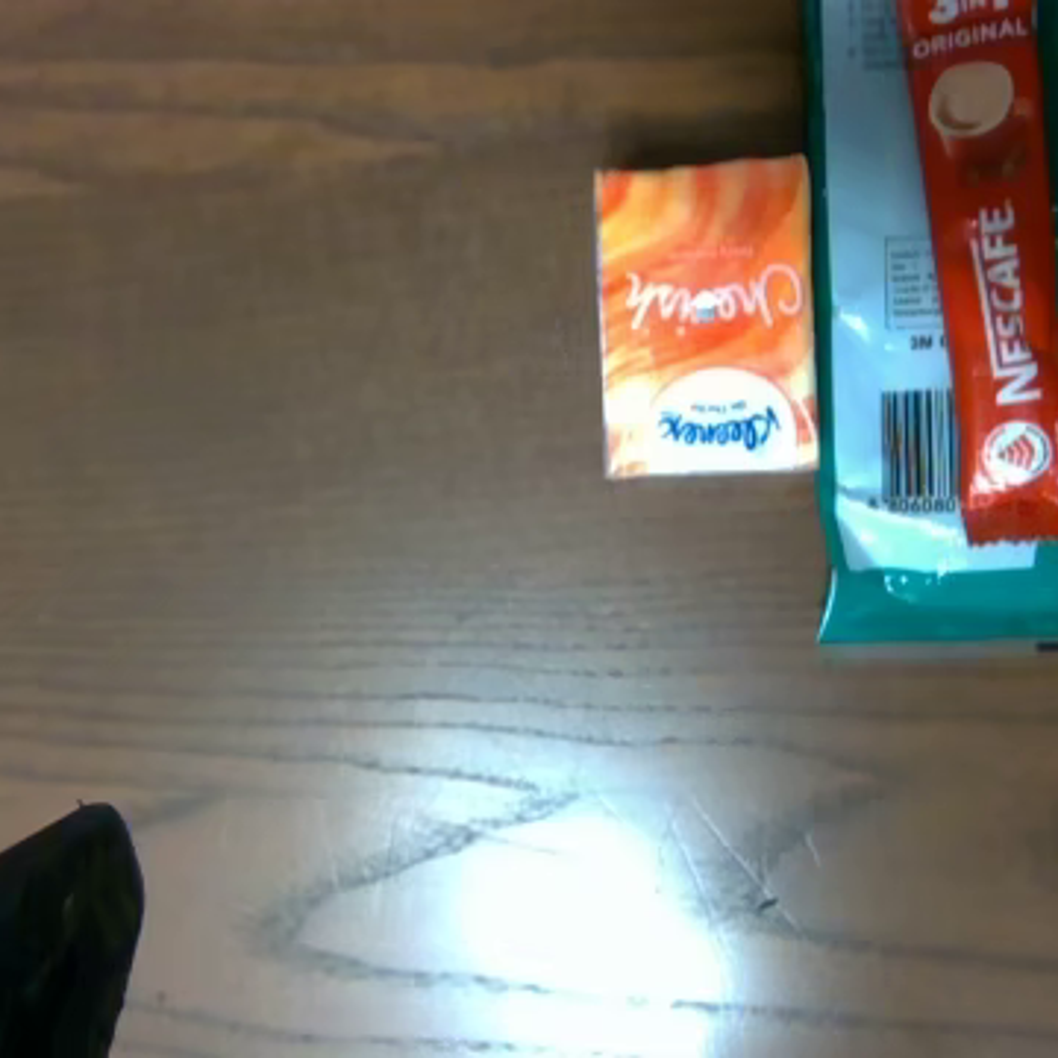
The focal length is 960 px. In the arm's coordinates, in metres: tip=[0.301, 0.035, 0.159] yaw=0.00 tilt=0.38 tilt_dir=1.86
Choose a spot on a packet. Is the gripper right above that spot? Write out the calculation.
Packet: pixel (1030, 468)
Going straight down, the gripper lands at: (666, 611)
Error right in the image ≈ 0.087 m
Error up in the image ≈ 0.040 m
Image right, in the arm's axes = (cos(yaw), sin(yaw)) = (cos(0.00), sin(0.00)) = (1.000, 0.000)
Image up, in the arm's axes = (-sin(yaw), cos(yaw)) = (0.000, 1.000)
Move = error right × image right + error up × image up = 0.087 × (1.000, 0.000) + 0.040 × (0.000, 1.000) = (0.087, 0.040) m
Goal = tip + move = (0.301, 0.035) + (0.087, 0.040) = (0.388, 0.075) m
Length of the move = √(0.087² + 0.040²) = 0.096 m
Lined up (within 0.02 m)? 0.096 ≥ 0.02, so no
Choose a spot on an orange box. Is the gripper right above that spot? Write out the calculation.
Orange box: pixel (703, 230)
Going straight down, the gripper lands at: (666, 611)
Error right in the image ≈ 0.009 m
Error up in the image ≈ 0.095 m
Image right, in the arm's axes = (cos(yaw), sin(yaw)) = (cos(0.00), sin(0.00)) = (1.000, 0.000)
Image up, in the arm's axes = (-sin(yaw), cos(yaw)) = (0.000, 1.000)
Move = error right × image right + error up × image up = 0.009 × (1.000, 0.000) + 0.095 × (0.000, 1.000) = (0.009, 0.095) m
Goal = tip + move = (0.301, 0.035) + (0.009, 0.095) = (0.310, 0.130) m
Length of the move = √(0.009² + 0.095²) = 0.095 m
Lined up (within 0.02 m)? 0.095 ≥ 0.02, so no
